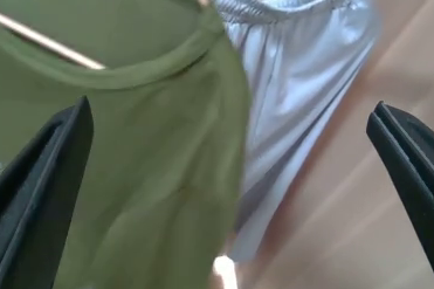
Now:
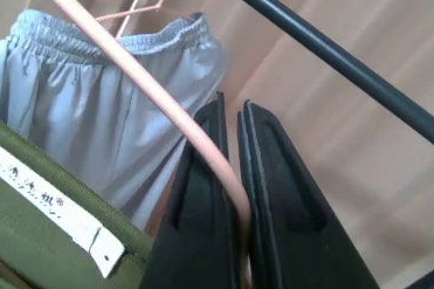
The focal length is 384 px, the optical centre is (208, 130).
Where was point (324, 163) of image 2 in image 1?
out of view
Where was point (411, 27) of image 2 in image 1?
out of view
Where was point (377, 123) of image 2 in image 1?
out of view
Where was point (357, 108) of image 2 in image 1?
out of view
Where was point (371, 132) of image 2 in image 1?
out of view
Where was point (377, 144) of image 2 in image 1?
out of view
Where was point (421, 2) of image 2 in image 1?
out of view
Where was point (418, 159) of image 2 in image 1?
out of view
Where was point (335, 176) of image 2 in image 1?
out of view
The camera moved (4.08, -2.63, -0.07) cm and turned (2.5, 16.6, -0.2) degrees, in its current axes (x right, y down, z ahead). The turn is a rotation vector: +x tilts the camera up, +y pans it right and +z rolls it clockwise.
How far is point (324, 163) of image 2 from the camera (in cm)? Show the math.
In image 1: out of view, so can't triangulate
Depth ≈ 77.1 cm
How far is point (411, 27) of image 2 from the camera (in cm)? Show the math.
In image 1: out of view, so can't triangulate
Depth ≈ 61.0 cm
